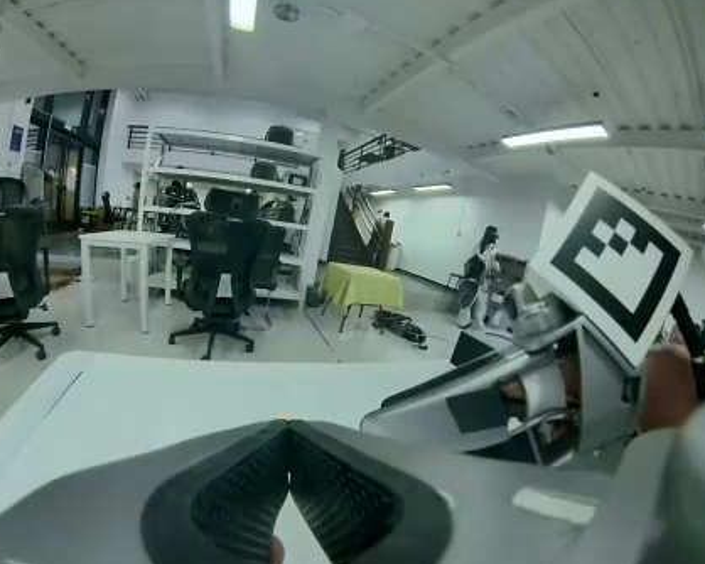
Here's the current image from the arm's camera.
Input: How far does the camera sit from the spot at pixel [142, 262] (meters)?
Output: 1.46
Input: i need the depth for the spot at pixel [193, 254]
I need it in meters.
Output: 1.32
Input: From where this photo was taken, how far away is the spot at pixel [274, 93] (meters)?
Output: 2.79
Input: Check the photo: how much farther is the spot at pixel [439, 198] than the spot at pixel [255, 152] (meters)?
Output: 2.99
